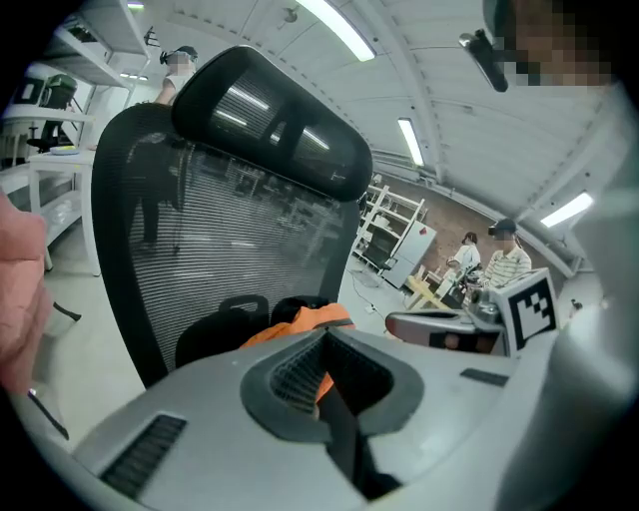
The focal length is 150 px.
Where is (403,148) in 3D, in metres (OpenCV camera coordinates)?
(1.849, -2.359, 2.752)

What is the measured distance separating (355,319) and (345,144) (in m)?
1.701

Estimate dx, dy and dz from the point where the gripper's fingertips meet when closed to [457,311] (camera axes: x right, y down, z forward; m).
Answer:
(0.180, 0.029, 0.048)

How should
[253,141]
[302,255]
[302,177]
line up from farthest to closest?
[302,255] → [302,177] → [253,141]

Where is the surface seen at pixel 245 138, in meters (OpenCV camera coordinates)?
(-0.108, -0.160, 0.167)

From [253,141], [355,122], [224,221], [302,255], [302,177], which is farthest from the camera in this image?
[355,122]

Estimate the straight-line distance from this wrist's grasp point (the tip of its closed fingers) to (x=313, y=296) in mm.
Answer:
293

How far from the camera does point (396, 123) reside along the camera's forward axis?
208.5 centimetres

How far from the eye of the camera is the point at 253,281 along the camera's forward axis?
0.930 feet

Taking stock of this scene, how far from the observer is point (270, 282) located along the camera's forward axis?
1.016 feet

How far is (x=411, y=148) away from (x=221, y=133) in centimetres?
305.2

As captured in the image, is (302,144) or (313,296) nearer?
(302,144)

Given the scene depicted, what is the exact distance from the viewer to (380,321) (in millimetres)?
1752

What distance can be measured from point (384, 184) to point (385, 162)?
0.672 metres

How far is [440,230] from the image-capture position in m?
3.017

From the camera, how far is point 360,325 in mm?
1543

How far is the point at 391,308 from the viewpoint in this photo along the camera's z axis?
2.186 meters

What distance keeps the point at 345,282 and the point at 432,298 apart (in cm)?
151.8

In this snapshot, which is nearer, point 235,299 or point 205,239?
point 205,239

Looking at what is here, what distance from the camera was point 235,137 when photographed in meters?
0.158

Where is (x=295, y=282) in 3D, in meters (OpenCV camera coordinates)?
(-0.065, 0.074, 0.355)

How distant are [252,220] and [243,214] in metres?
0.019

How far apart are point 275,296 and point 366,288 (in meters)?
2.354

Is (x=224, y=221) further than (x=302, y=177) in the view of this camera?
No

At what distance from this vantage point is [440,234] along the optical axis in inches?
118.61

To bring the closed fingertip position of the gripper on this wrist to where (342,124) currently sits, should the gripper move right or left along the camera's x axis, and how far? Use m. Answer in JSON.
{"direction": "right", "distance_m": 0.034}

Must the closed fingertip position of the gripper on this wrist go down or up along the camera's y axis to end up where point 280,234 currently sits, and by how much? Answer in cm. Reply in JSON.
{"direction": "up", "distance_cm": 9.0}
